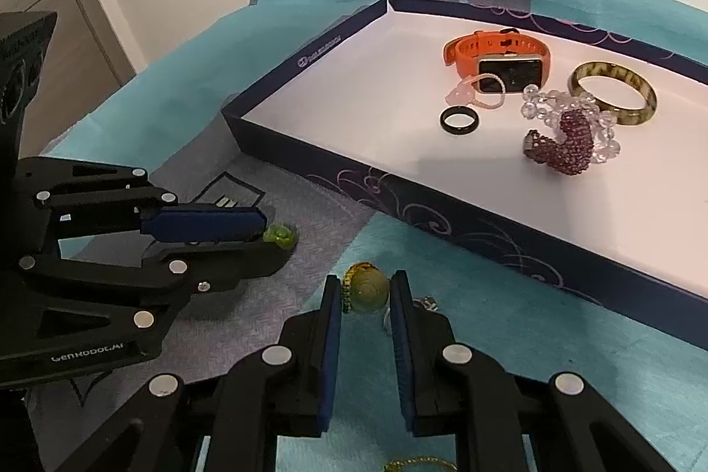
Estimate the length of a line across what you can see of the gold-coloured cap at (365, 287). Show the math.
Real size ~ 1.8 cm
Edge pixels: (365, 262), (365, 312)
Size in pixels = 312 - 262 = 50 px
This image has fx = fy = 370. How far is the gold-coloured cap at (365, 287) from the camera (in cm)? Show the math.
Distance from the camera = focal length * real size / size in pixels = 370 * 1.8 / 50 = 13.3 cm
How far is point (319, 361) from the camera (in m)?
0.078
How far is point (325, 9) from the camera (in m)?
0.402
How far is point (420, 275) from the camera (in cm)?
14.7
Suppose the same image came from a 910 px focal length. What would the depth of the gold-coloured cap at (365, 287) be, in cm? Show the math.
Distance from the camera = focal length * real size / size in pixels = 910 * 1.8 / 50 = 32.8 cm
